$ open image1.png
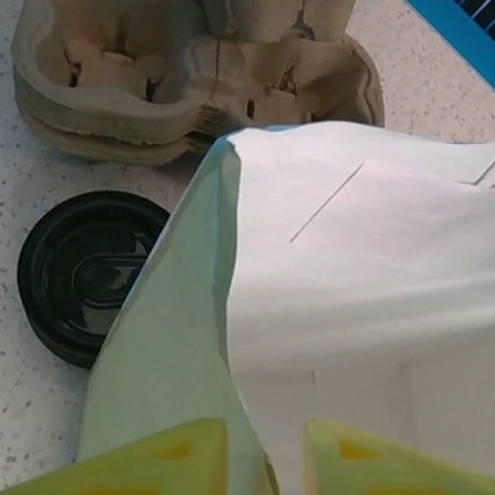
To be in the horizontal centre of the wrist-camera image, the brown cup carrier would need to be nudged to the right.
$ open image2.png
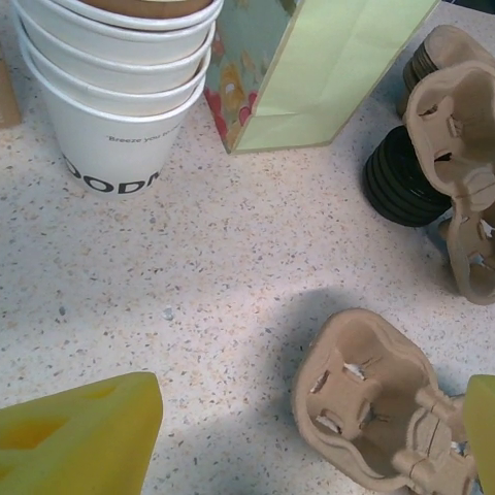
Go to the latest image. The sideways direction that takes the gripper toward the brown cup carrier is right.
